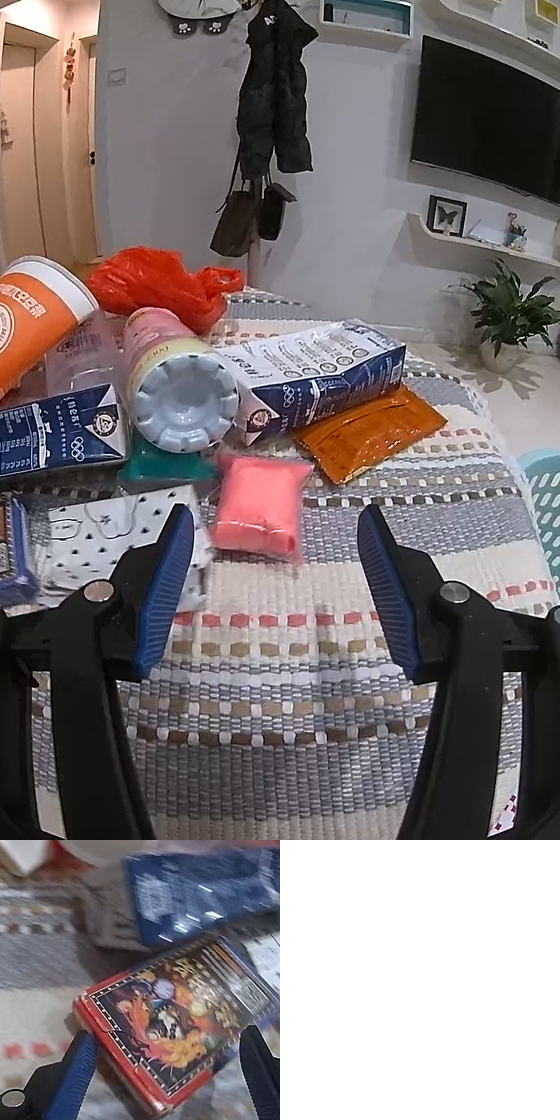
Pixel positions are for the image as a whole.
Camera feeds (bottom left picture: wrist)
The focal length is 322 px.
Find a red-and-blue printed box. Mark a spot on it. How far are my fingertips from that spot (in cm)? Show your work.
Where the fingertips would meet: pixel (169, 1040), depth ≈ 13.1 cm
Red-and-blue printed box: pixel (176, 1012), depth ≈ 14.1 cm
Ahead = object depth − fingertip depth = 14.1 − 13.1 = 1.0 cm
Right of the fingertips ≈ 0.3 cm
Down from the fingertips ≈ -1.0 cm
Straight-line distance = √(ahead² + right² + down²) = √(1.0² + 0.3² + (-1.0)²) = 1.4 cm
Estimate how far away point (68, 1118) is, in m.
0.08
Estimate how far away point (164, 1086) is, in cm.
11.9
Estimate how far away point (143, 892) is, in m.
0.14
